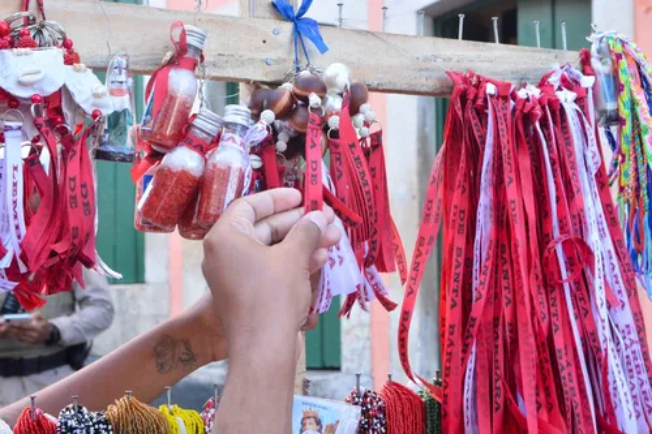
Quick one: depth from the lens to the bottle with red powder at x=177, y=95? 1.39 m.
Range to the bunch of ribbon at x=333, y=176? 1.50 m.
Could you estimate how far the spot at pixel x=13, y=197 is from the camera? 1.37 m.
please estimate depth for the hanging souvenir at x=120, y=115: 1.42 m.
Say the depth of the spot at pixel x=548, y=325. 1.63 m.
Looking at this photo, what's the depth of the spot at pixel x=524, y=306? 1.62 m.
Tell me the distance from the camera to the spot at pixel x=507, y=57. 1.73 m.
